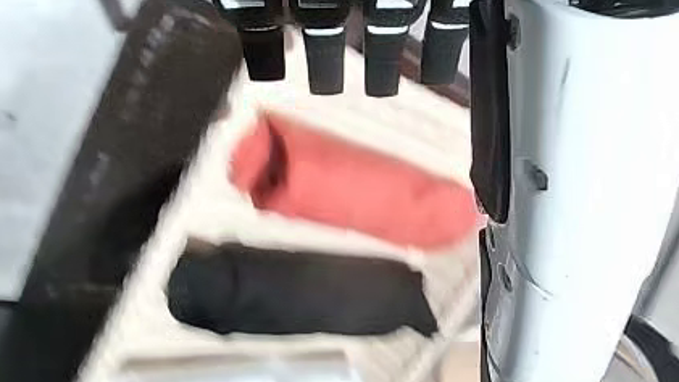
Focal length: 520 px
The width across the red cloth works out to 5.8 cm.
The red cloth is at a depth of 33.9 cm.
